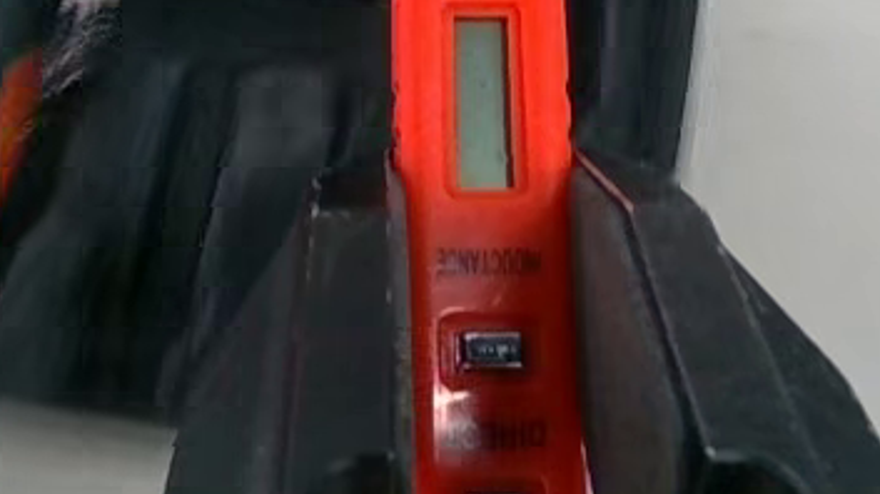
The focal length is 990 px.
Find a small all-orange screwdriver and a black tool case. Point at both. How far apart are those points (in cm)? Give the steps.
Small all-orange screwdriver: pixel (469, 3), depth ~ 9.4 cm
Black tool case: pixel (228, 28), depth ~ 16.0 cm
Gap in the image plane ~ 3.5 cm
Depth gap = 16.0 - 9.4 = 6.6 cm
Distance = sqrt(gap in the image plane**2 + depth gap**2) = sqrt(3.5**2 + 6.6**2) = 7.5 cm
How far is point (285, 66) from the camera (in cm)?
15.6
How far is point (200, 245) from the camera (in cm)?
14.2
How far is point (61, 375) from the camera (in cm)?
13.3
